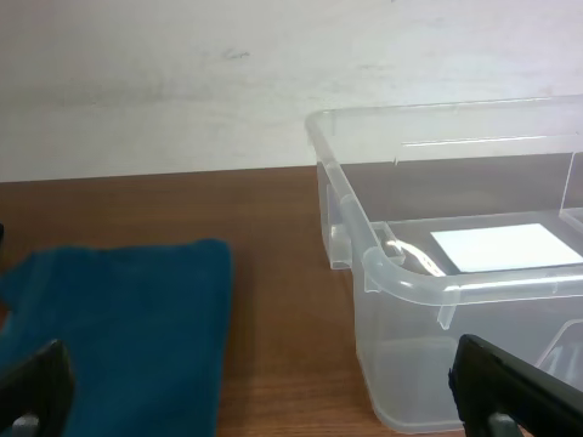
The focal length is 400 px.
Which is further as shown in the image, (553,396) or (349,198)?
(349,198)

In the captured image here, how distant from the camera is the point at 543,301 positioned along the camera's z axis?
0.193 metres

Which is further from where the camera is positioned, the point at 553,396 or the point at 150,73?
the point at 150,73

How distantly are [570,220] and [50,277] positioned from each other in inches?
21.29

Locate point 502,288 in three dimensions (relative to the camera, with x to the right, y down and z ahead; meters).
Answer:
(0.092, 0.031, 0.178)

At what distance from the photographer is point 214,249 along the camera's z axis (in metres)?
0.370

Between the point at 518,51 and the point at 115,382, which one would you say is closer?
the point at 115,382

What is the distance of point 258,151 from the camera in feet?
2.032

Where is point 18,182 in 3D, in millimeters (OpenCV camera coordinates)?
(-445, -59, 611)

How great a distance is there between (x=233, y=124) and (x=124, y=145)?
0.174 metres

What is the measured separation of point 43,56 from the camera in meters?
0.525

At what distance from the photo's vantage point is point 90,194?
22.24 inches

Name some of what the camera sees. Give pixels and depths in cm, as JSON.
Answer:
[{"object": "container", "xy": [409, 273], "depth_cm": 18.4}]

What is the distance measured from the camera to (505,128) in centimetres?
41.9

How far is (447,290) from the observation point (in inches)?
6.97

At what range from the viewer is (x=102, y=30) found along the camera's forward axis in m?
0.516

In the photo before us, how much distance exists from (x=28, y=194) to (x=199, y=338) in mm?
458

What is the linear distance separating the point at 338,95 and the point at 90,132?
0.379 meters
